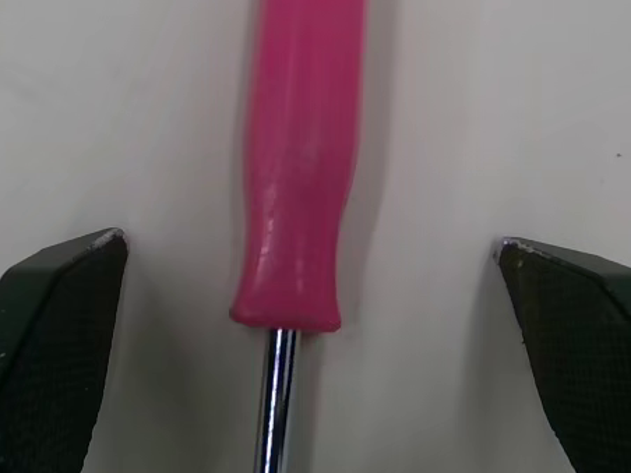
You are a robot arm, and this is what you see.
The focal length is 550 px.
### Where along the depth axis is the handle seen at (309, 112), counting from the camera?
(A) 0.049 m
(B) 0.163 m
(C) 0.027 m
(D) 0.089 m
(D) 0.089 m

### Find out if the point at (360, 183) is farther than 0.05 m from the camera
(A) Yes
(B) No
(A) Yes

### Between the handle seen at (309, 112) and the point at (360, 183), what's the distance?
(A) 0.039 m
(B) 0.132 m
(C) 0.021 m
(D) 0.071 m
(C) 0.021 m

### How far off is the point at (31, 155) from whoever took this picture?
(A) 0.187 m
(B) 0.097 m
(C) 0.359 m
(B) 0.097 m

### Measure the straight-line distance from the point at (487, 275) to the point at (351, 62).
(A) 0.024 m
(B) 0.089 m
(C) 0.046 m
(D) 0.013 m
(C) 0.046 m

